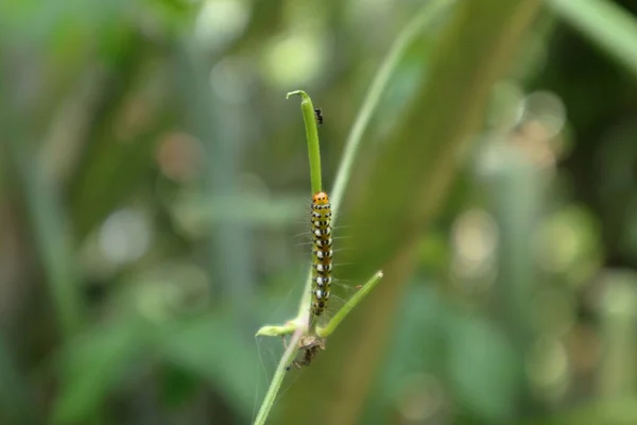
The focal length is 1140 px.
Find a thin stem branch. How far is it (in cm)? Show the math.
Position in the image: (349, 306)
Endpoints: (320, 336), (381, 271)
Span in pixels = √((381 − 320)² + (336 − 271)²) = 89 px
Actual span ≈ 1.9 cm
Distance from the camera = focal length × actual span / span in pixels = 1140 × 1.9 / 89 = 24.3 cm
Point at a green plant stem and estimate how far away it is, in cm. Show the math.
Position in the image: (311, 138)
Endpoints: (302, 90), (319, 191)
Span in pixels = √((319 − 302)² + (191 − 90)²) = 102 px
Actual span ≈ 2.0 cm
Distance from the camera = focal length × actual span / span in pixels = 1140 × 2.0 / 102 = 22.4 cm
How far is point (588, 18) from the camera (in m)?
0.310
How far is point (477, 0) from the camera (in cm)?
34.7
